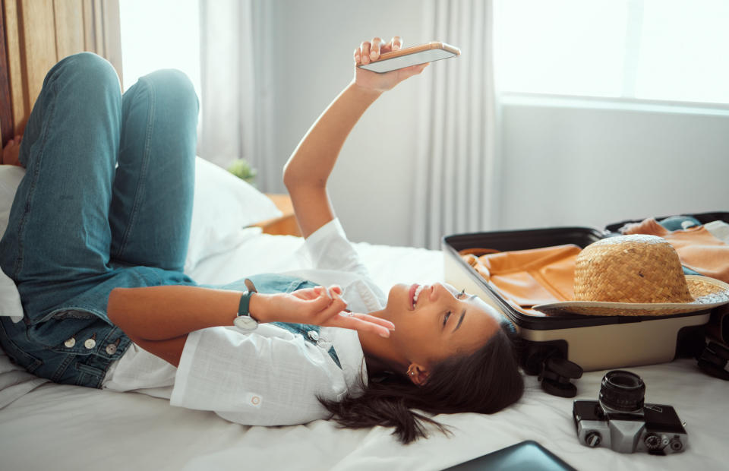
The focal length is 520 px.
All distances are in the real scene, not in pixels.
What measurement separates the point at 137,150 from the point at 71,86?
0.61 ft

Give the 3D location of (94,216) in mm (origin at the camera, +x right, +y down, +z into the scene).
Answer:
(-533, -37, 1031)

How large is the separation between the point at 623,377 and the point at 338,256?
2.13ft

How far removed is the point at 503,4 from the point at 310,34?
1025 millimetres

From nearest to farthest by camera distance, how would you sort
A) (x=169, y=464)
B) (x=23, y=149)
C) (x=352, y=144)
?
(x=169, y=464) → (x=23, y=149) → (x=352, y=144)

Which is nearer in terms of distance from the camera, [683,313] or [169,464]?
[169,464]

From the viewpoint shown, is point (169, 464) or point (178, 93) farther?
point (178, 93)

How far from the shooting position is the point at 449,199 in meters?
2.74

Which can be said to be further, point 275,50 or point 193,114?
point 275,50

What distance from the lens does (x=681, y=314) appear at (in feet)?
3.32

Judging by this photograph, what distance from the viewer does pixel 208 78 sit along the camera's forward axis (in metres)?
2.50

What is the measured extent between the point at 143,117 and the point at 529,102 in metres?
2.01

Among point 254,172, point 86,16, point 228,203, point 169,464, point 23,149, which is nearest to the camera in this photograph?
point 169,464

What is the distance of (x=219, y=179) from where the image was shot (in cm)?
177

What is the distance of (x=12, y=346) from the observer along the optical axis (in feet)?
3.20

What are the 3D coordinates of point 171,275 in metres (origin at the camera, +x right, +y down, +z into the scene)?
(-0.42, 0.09, 1.14)

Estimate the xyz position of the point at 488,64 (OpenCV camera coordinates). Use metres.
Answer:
(0.61, -0.84, 2.58)

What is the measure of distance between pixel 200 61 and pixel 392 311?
1.95 metres

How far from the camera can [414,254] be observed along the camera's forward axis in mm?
1785

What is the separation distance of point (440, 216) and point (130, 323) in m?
2.18

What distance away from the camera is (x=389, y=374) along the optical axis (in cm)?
103

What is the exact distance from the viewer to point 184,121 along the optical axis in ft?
4.05

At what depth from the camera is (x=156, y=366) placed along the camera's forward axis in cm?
94
